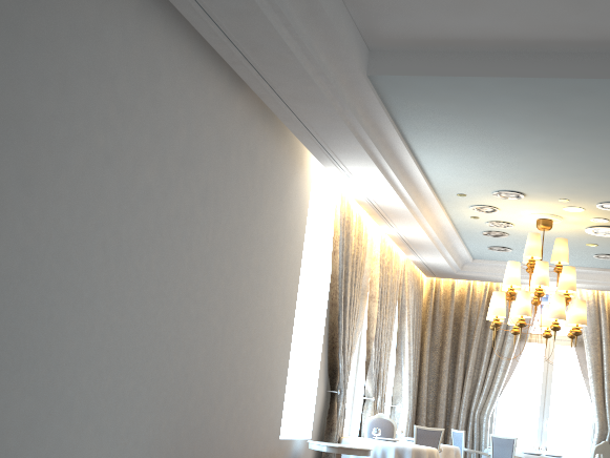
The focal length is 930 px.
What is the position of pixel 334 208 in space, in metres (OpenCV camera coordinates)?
(0.41, -0.28, 12.90)

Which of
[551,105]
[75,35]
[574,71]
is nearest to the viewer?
[75,35]

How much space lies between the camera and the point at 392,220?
1381cm

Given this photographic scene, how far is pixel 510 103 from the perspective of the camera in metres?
9.10

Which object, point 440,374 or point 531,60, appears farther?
point 440,374

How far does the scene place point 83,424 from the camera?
261 inches

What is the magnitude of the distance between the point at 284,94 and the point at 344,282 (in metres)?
4.57

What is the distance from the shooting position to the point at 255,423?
10152mm

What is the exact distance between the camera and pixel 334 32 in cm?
782

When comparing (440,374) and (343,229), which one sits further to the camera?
(440,374)

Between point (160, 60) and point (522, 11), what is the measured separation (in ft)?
9.66

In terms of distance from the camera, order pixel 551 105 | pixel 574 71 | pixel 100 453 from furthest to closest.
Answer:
pixel 551 105 > pixel 574 71 > pixel 100 453

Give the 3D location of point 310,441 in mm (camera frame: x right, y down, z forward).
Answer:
(66, 2687, 11623)

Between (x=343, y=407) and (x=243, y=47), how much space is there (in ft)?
21.3

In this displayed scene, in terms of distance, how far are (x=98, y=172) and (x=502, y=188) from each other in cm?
692

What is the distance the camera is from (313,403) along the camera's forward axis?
1238 centimetres

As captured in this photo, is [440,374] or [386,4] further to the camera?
[440,374]

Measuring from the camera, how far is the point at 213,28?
7512 mm

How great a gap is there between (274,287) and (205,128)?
2.65 meters

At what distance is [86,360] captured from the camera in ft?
21.7

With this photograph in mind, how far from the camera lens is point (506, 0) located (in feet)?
24.7

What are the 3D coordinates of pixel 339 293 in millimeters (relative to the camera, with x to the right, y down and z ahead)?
(474, 886, 12710)

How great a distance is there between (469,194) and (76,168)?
748cm
